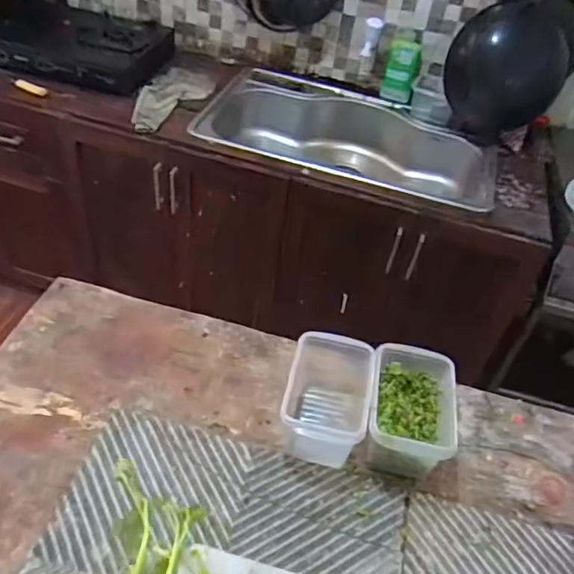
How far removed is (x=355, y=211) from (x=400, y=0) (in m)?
0.652

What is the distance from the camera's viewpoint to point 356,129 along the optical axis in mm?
1763

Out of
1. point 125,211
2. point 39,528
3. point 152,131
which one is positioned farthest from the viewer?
point 125,211

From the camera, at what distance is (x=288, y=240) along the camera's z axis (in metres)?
1.549

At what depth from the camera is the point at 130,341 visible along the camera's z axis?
83.4 cm

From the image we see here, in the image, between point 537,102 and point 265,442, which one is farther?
point 537,102

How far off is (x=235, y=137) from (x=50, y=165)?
1.858 feet

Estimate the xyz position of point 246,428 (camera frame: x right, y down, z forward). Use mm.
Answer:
(-55, 190, 743)

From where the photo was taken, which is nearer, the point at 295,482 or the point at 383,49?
the point at 295,482

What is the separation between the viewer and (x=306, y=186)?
4.655 ft

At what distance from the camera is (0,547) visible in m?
0.606

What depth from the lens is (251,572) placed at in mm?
600

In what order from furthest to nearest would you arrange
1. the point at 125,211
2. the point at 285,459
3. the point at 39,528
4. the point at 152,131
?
the point at 125,211 > the point at 152,131 > the point at 285,459 > the point at 39,528

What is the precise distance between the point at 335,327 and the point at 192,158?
639 mm

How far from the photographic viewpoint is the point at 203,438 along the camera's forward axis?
2.359 ft

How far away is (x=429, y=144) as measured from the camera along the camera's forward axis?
1.695 m

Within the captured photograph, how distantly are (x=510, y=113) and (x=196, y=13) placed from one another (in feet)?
3.393

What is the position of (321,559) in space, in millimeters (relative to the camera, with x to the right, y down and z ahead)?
(39, 306, 621)

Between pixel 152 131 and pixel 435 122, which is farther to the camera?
pixel 435 122

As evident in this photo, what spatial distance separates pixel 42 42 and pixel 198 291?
2.924 ft

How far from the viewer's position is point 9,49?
1650mm

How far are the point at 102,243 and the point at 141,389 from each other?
1100mm

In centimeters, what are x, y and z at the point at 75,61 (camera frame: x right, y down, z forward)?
(-62.6, -66.6, 163.5)
